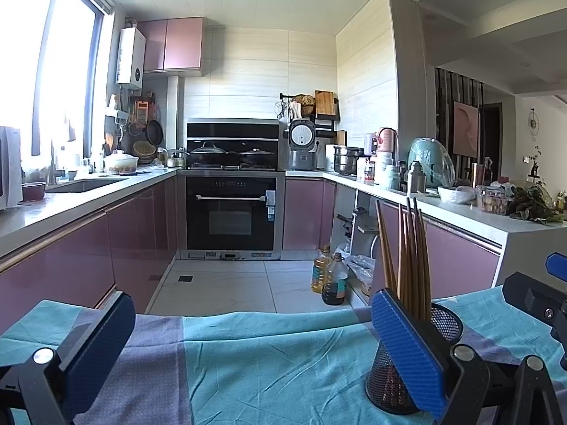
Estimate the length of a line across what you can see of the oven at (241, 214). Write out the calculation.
Actual size: about 87.6 cm
Opposite edges: (181, 214), (283, 215)
Size in pixels = sqrt((283 - 181)^2 + (215 - 214)^2) = 102 px
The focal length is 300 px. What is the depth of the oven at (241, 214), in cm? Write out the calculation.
Distance from the camera = focal length * actual size / size in pixels = 300 * 87.6 / 102 = 257.6 cm
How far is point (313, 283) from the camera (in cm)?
207.2
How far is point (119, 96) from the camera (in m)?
2.222
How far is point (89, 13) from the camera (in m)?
1.698
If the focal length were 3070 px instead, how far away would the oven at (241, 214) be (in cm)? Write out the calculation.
Distance from the camera = focal length * actual size / size in pixels = 3070 * 87.6 / 102 = 2636.6 cm
